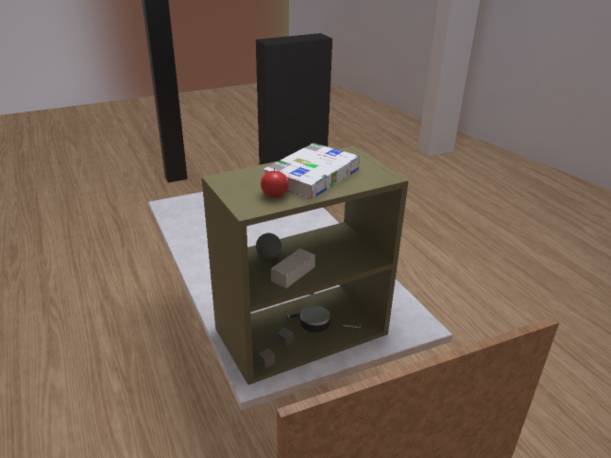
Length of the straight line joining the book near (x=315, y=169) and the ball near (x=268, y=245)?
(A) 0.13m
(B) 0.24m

B

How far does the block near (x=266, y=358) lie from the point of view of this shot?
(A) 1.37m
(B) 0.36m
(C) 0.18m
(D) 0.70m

A

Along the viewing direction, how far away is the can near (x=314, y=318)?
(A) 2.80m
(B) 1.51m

B

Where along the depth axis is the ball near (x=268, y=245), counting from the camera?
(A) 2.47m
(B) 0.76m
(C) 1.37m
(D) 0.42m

C

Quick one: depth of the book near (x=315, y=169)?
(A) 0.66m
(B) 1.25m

B

